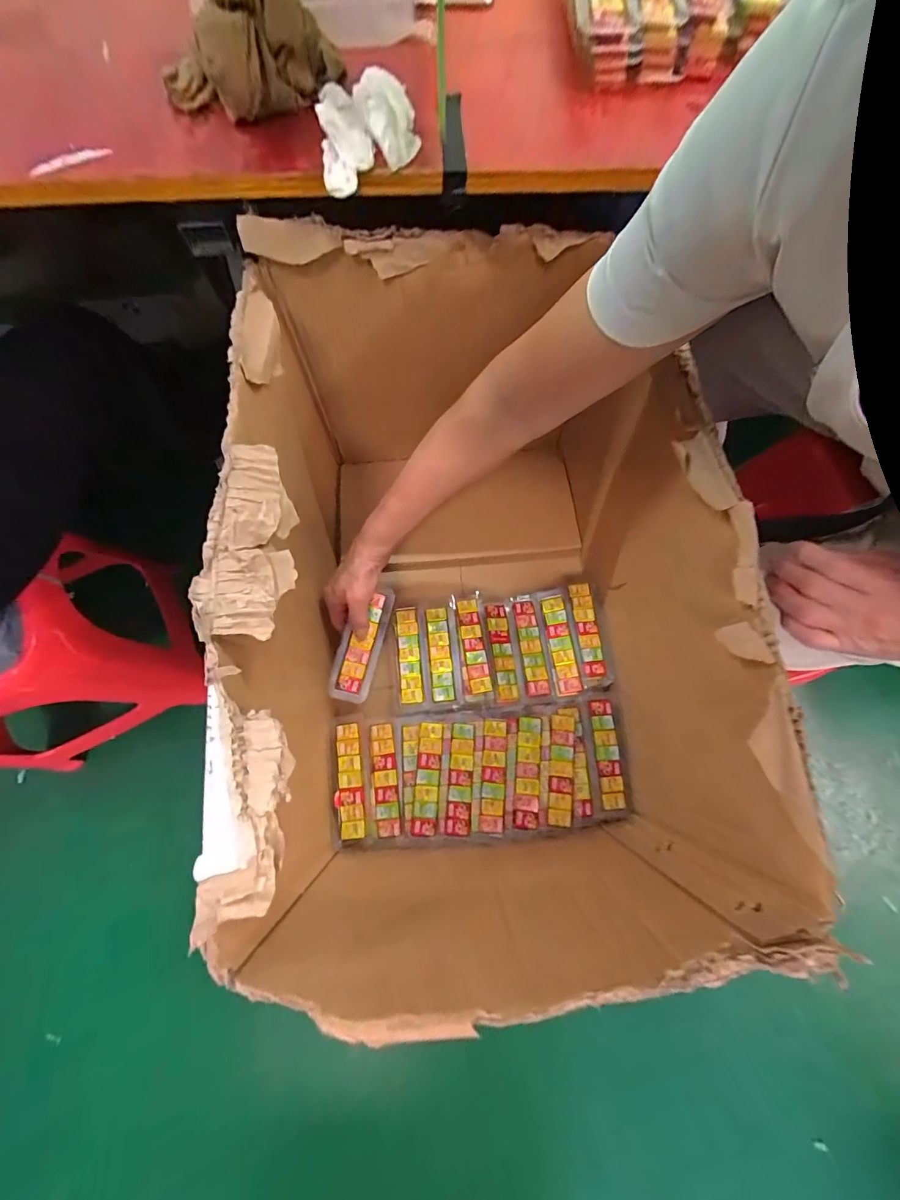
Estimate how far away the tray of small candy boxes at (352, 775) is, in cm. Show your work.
Endpoints: (348, 722), (352, 844)
True size ≈ 14.0 cm
Size in pixels = √((352 − 348)² + (844 − 722)²) = 122 px
Focal length ≈ 430 px
Depth = focal length × true size ÷ size in pixels = 430 × 14.0 ÷ 122 = 49.3 cm
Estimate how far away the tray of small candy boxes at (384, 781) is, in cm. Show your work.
Endpoints: (380, 723), (389, 838)
True size ≈ 13.4 cm
Size in pixels = √((389 − 380)² + (838 − 723)²) = 115 px
Depth = focal length × true size ÷ size in pixels = 430 × 13.4 ÷ 115 = 50.1 cm
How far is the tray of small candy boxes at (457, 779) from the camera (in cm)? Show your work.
Endpoints: (464, 722), (457, 837)
True size ≈ 13.3 cm
Size in pixels = √((464 − 457)² + (837 − 722)²) = 115 px
Depth = focal length × true size ÷ size in pixels = 430 × 13.3 ÷ 115 = 49.7 cm
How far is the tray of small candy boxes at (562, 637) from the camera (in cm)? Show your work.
Endpoints: (549, 590), (571, 696)
True size ≈ 13.5 cm
Size in pixels = √((571 − 549)² + (696 − 590)²) = 108 px
Depth = focal length × true size ÷ size in pixels = 430 × 13.5 ÷ 108 = 53.8 cm
